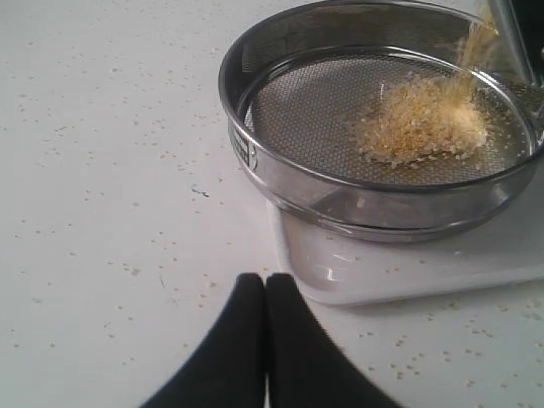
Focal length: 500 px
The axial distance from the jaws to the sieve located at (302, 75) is 0.291 metres.
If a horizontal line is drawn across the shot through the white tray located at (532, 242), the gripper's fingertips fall below it.
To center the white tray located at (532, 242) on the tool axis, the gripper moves 0.153 metres right and 0.062 metres down.
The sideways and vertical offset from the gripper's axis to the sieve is 0.034 metres right and 0.010 metres up.
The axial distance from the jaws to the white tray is 0.152 metres.
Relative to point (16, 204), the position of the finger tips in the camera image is lower.
